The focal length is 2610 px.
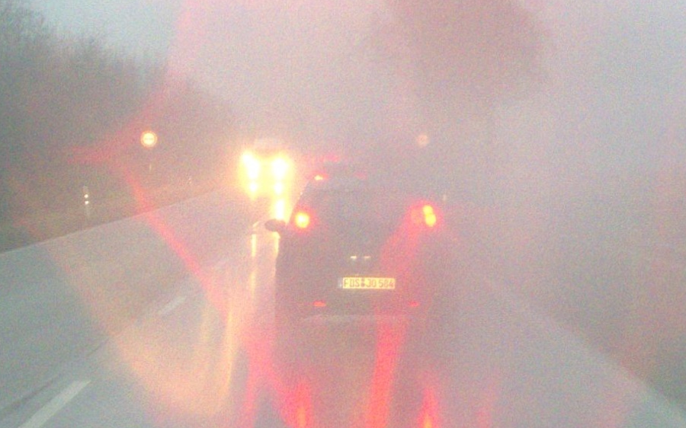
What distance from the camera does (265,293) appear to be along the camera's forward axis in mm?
22611

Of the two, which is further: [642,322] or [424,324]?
[424,324]

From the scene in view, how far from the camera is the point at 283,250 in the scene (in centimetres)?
2265

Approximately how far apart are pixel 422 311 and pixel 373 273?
540 millimetres

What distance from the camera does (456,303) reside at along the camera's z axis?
74.5 feet

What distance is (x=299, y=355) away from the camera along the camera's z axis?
2251 cm

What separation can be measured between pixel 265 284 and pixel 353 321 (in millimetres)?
821

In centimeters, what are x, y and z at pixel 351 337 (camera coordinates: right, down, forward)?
(7, 107, 2262)

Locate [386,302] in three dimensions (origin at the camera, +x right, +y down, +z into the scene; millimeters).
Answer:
(371, 766, 22613)

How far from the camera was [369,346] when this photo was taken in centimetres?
2261

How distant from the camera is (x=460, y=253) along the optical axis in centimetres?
2267

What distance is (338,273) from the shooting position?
2260 cm

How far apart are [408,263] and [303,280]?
92 centimetres

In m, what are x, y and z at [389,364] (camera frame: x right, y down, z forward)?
(0.40, 1.29, 22.63)

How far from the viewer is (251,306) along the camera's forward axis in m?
22.6

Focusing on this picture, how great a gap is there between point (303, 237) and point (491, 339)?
1.85 meters

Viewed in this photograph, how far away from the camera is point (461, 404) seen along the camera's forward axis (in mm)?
22632

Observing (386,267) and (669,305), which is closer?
(669,305)

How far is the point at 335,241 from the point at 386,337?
3.11 feet

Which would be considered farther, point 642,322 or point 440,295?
point 440,295

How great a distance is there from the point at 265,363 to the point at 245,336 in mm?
363
